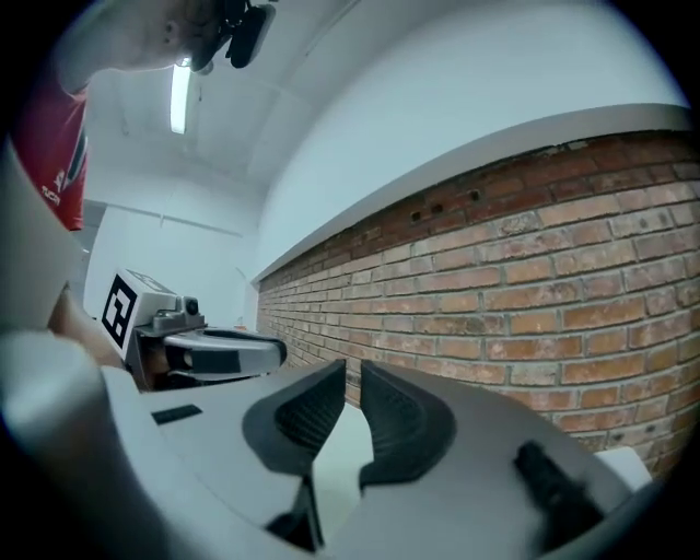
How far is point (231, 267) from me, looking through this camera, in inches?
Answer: About 79.8 in.
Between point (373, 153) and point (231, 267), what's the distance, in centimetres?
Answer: ~236.0 cm
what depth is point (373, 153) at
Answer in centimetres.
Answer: Estimated at 52.3 cm.
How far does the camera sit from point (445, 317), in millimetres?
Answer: About 409 mm from the camera.
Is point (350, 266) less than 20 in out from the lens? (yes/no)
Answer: no
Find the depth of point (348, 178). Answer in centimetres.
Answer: Maybe 61.6 cm.
